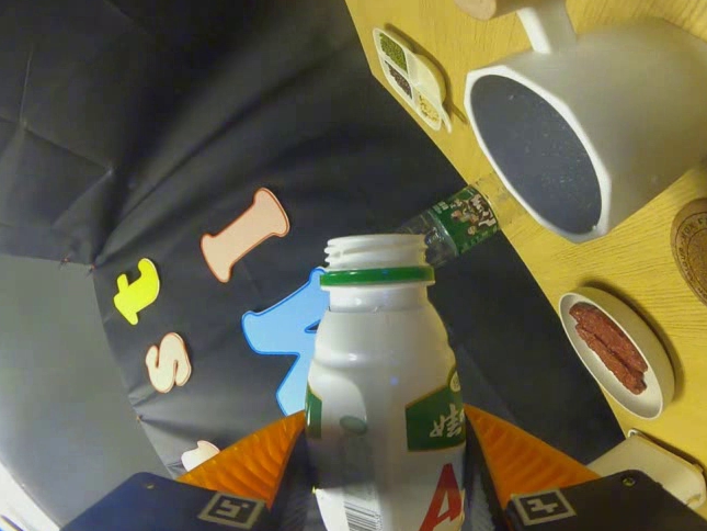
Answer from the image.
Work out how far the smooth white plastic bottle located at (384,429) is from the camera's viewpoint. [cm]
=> I'd estimate 9.4 cm.
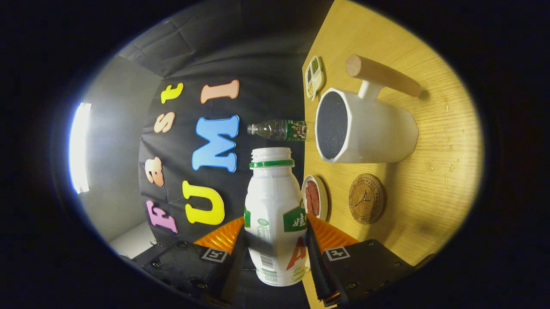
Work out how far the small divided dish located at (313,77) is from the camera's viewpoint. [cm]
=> I'd estimate 37.8 cm.
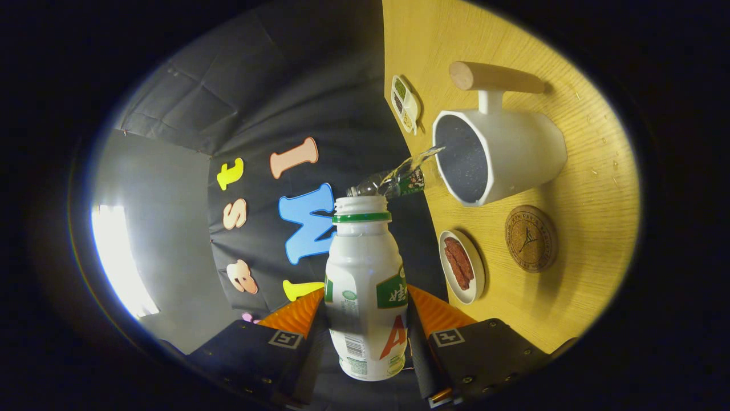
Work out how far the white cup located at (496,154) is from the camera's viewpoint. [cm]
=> I'd estimate 7.0 cm.
